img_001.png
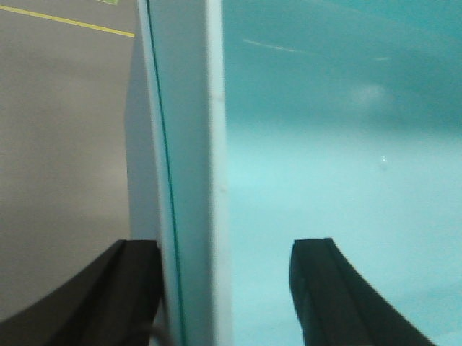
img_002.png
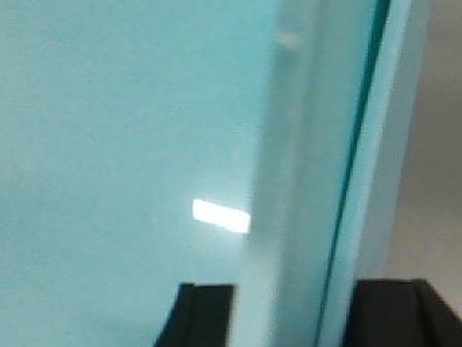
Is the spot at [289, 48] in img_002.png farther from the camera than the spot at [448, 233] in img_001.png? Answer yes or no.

No

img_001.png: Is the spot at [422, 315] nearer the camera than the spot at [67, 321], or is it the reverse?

The spot at [67, 321]

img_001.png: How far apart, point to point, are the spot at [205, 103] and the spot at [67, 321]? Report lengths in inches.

2.1 in

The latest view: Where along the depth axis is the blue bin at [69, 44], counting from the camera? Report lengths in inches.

7.7 in

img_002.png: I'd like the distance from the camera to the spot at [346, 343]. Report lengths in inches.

4.2 in

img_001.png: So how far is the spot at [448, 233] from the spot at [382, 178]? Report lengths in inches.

3.1 in

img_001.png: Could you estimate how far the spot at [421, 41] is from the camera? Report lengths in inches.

10.5 in

